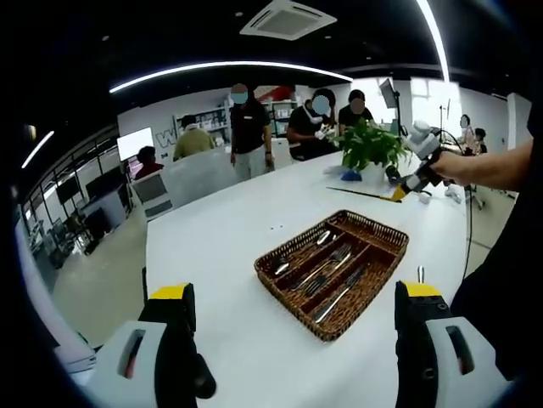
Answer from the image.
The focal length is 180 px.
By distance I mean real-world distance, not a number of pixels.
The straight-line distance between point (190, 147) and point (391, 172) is 7ft.
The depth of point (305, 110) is 5ft.
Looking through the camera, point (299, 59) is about 11ft away.
